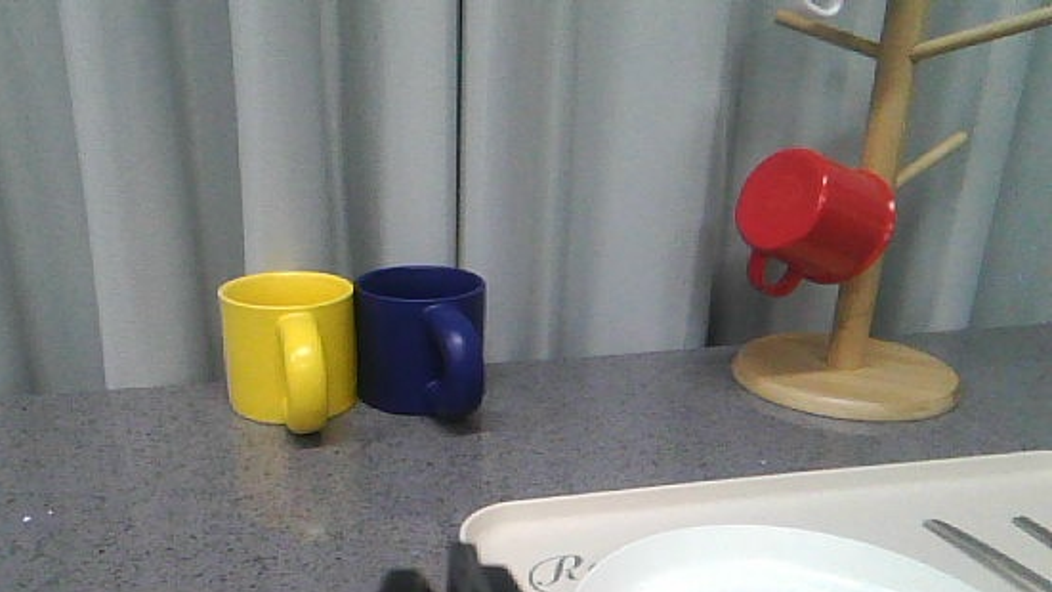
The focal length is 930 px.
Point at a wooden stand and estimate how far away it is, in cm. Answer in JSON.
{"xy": [846, 373], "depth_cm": 66.0}
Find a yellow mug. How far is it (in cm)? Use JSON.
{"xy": [287, 346], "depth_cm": 56.6}
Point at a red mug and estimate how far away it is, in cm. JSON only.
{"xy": [812, 216], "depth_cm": 55.4}
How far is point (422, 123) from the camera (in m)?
0.638
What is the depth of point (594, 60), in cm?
65.6
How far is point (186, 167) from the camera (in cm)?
64.8
